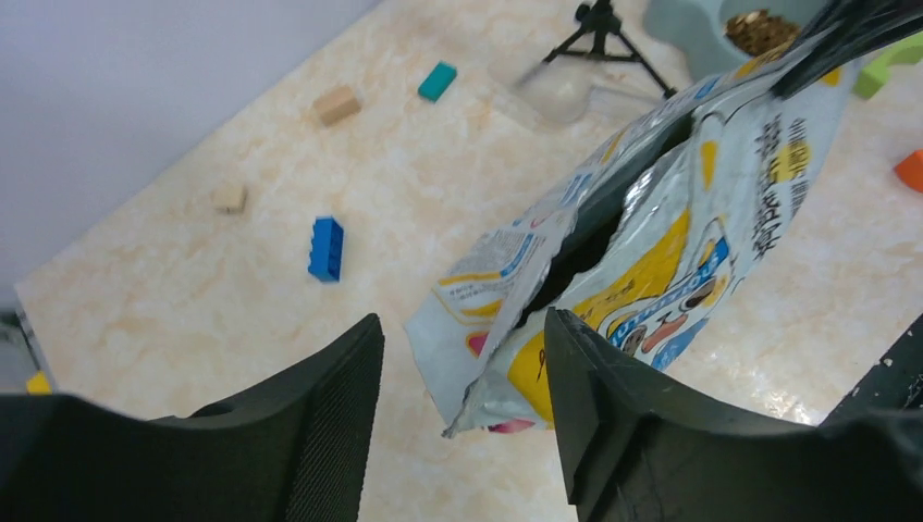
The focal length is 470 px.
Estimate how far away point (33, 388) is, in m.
0.55
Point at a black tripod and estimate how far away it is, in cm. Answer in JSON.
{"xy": [604, 27], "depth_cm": 49.6}
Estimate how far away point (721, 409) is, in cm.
7.2
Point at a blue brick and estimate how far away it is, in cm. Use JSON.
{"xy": [324, 260], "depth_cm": 48.5}
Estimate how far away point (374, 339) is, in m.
0.13
